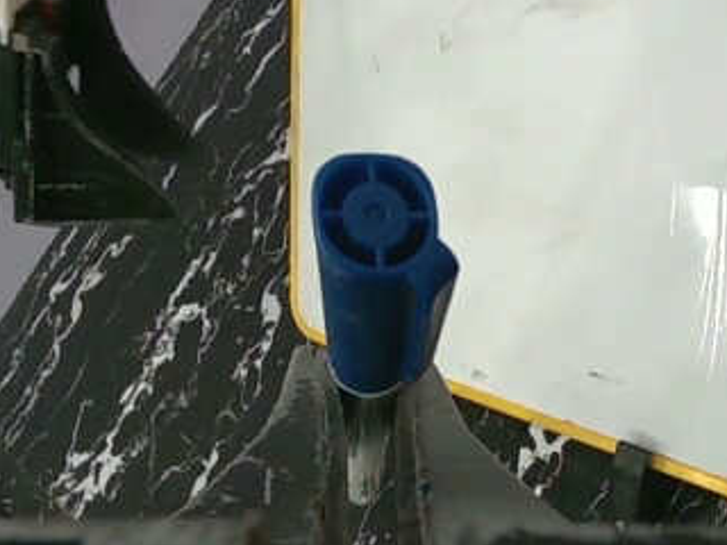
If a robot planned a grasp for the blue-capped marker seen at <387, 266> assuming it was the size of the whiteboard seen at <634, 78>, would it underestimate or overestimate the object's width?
overestimate
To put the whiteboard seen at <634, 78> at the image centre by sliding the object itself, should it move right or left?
left
